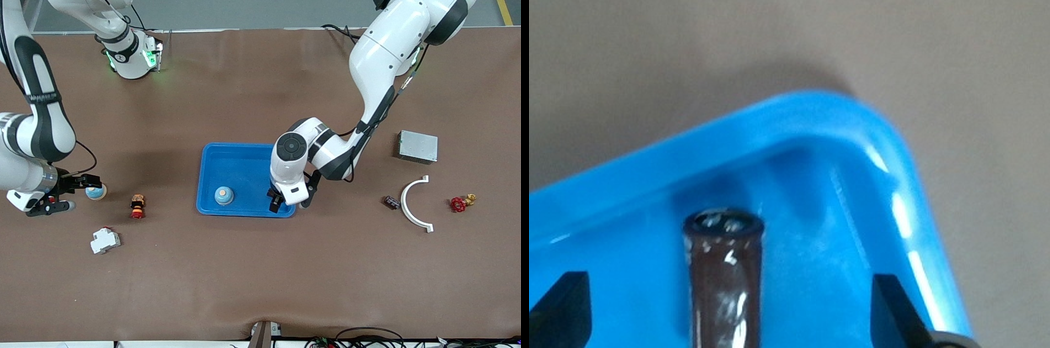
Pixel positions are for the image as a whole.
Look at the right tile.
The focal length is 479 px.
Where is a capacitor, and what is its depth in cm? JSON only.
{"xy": [723, 302], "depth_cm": 16.0}
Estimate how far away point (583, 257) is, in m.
0.184
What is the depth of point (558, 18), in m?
0.173
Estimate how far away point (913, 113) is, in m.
0.184
